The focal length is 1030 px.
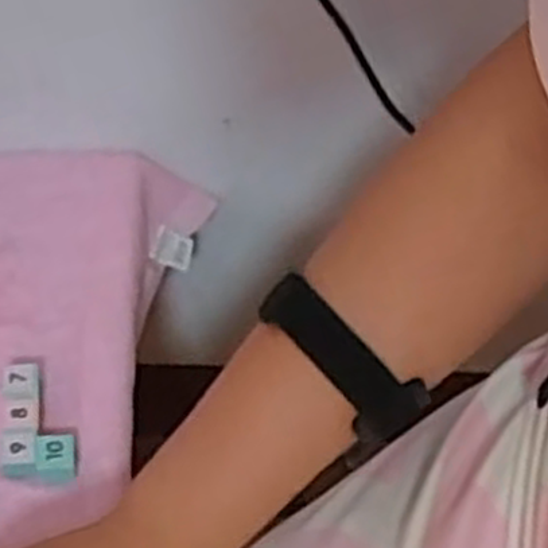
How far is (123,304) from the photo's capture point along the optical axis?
0.631 meters

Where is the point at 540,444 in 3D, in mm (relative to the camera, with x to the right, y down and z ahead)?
(122, 79, 482)

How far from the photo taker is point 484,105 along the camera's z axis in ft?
1.321

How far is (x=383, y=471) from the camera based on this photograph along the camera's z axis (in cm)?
54.2

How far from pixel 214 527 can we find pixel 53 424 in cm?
18.2

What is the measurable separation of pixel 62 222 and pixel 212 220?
0.134 m

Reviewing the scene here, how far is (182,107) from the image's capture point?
26.07 inches

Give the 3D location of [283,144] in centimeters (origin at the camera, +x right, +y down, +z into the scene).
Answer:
(0.6, -8.6, 69.9)

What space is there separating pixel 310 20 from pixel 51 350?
247 millimetres

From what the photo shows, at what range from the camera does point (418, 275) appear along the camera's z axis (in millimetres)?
416

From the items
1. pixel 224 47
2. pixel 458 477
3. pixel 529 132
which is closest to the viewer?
pixel 529 132

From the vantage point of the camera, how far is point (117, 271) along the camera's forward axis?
2.110 feet

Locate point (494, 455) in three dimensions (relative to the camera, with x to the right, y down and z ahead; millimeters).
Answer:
(105, 87, 500)

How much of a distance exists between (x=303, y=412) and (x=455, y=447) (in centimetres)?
10.8

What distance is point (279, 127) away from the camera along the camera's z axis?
0.682m

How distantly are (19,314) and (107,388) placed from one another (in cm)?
7.8

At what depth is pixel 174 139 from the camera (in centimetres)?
68.9

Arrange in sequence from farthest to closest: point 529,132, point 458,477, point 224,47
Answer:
point 224,47 → point 458,477 → point 529,132

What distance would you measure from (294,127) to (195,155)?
7.1cm

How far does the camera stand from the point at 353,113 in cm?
67.3

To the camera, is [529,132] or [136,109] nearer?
[529,132]

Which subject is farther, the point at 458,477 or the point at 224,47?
the point at 224,47

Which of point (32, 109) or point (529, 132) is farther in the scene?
point (32, 109)
